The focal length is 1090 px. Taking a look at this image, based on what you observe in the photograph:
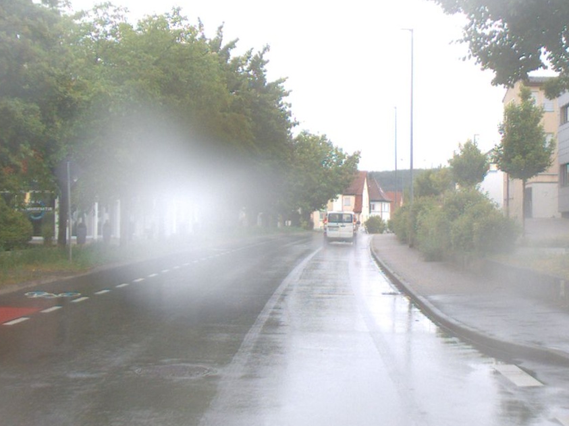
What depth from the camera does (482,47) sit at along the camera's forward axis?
18621 mm

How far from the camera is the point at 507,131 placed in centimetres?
3781

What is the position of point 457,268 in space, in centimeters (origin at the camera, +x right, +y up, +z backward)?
(469, -144, -2946)

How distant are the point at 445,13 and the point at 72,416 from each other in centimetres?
1192

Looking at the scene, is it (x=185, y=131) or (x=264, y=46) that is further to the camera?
(x=264, y=46)

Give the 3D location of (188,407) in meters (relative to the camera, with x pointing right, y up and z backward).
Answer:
(-0.78, -1.50, -8.85)

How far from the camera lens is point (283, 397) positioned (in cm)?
942

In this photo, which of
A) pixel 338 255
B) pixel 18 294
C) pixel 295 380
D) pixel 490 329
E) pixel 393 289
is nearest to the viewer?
pixel 295 380

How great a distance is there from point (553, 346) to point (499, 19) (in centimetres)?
692

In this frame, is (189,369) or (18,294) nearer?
(189,369)

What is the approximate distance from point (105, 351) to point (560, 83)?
1105 centimetres

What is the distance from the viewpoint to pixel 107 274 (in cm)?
2665

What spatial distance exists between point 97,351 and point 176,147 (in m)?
23.7

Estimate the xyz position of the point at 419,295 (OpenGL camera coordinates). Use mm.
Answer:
(2525, -1472, -20280)

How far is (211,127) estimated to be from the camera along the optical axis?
37462mm

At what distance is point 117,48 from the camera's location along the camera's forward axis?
30.8 m

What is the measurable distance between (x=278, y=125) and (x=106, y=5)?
1361 inches

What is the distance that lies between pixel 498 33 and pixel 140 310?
26.5 metres

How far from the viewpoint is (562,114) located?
7923cm

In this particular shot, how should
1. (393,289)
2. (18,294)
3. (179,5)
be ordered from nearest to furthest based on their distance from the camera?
1. (18,294)
2. (393,289)
3. (179,5)

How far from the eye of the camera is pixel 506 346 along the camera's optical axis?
503 inches

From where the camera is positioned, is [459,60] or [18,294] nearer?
[459,60]

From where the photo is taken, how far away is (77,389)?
953 cm
